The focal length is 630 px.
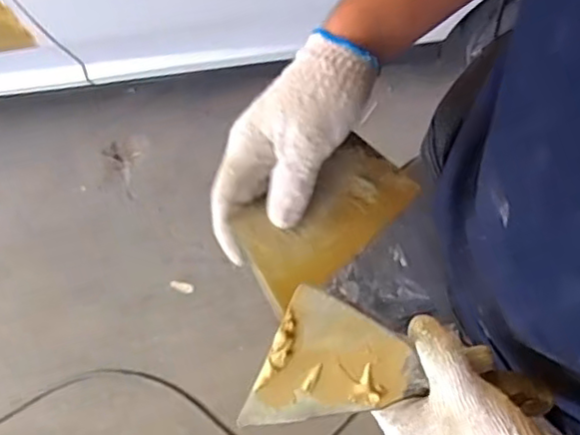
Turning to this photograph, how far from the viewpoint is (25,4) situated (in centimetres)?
104.8

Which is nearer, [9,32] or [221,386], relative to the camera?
[9,32]

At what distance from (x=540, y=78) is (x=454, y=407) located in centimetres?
19.6

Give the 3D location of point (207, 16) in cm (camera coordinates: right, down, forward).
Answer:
(-14.2, -34.6, 111.4)

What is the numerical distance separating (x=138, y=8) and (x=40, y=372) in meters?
0.85

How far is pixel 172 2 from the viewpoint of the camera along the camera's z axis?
107.1 cm

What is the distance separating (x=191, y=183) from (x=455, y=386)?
1203 millimetres

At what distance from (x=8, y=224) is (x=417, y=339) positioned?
4.730 feet

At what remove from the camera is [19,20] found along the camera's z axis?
1.10 m

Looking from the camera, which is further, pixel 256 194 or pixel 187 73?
pixel 187 73

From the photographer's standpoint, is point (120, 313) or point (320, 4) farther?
point (120, 313)

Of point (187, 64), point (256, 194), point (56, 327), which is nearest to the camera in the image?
point (256, 194)

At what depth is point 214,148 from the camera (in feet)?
5.05

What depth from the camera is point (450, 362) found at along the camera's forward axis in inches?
14.61

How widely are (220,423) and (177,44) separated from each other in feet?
2.68

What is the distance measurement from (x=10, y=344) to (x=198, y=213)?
525 mm

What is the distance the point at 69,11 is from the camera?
3.509 feet

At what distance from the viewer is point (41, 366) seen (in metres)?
1.44

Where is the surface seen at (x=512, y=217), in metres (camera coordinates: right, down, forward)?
(0.130, 0.001, 0.362)

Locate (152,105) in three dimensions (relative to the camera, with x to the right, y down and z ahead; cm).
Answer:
(-34.4, -27.9, 160.9)

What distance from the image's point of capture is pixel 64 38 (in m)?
1.17

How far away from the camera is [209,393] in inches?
55.81

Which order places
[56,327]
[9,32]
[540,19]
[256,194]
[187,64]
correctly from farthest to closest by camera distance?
[56,327], [187,64], [9,32], [256,194], [540,19]
